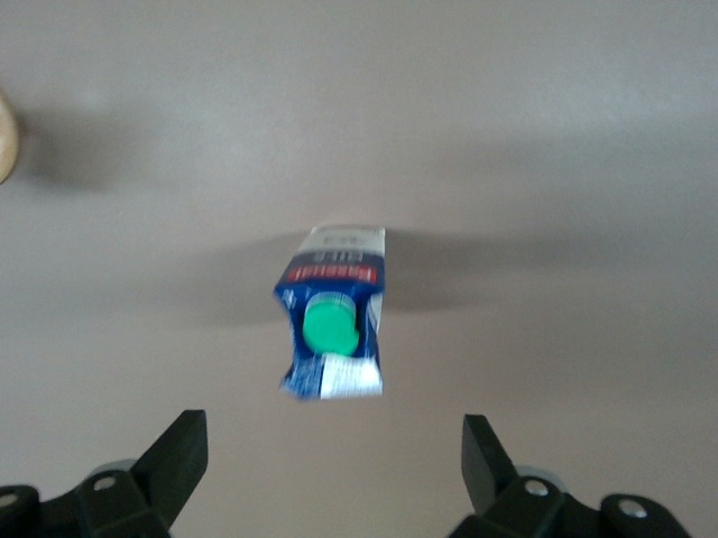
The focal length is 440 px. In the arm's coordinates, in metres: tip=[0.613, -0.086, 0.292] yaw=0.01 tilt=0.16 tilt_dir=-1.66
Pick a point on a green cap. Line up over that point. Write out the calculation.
Green cap: at (330, 331)
Where the gripper would land: (347, 339)
Gap right in the image ≈ -0.010 m
Gap up in the image ≈ 0.005 m
Image right, in the arm's axes = (cos(yaw), sin(yaw)) = (cos(0.01), sin(0.01)) = (1.000, 0.010)
Image up, in the arm's axes = (-sin(yaw), cos(yaw)) = (-0.010, 1.000)
Move = gap right × image right + gap up × image up = -0.010 × (1.000, 0.010) + 0.005 × (-0.010, 1.000) = (-0.010, 0.005) m
Target = tip + move = (0.613, -0.086) + (-0.010, 0.005) = (0.603, -0.081) m
Length of the move = √((-0.010)² + 0.005²) = 0.011 m
Lined up before the move (within 0.02 m)? 0.011 < 0.02, so yes
